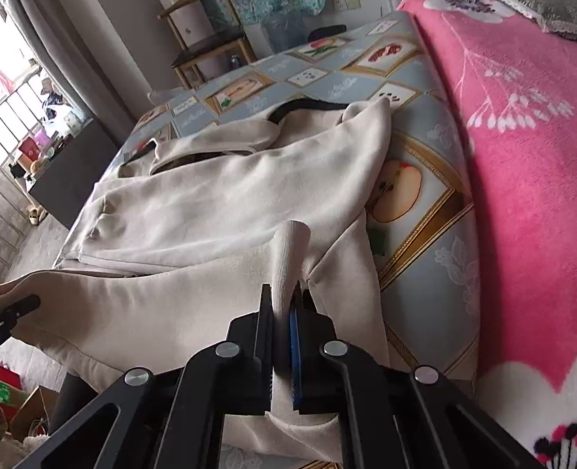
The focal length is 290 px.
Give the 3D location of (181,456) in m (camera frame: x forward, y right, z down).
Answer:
(0.043, -0.021, 0.045)

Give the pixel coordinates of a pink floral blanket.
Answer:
[543, 144]

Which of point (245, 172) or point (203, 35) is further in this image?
point (203, 35)

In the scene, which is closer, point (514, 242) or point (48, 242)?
point (514, 242)

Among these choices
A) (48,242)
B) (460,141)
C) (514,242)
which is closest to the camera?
(514,242)

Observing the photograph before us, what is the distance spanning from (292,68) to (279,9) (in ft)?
4.574

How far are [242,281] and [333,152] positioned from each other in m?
0.169

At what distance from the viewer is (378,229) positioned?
0.229m

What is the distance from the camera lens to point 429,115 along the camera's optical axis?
273 mm

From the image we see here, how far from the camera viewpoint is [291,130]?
36.0 centimetres

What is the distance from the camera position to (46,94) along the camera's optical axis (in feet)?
4.676

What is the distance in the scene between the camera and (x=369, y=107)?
28.7cm

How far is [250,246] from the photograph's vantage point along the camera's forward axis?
0.788 ft

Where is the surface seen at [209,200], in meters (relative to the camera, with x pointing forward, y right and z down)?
(0.324, -0.089, -0.038)

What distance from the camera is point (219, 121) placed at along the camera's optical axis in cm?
46.8

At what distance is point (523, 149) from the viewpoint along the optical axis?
19.9 cm

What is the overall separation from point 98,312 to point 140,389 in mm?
222

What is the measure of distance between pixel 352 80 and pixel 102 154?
1.525m
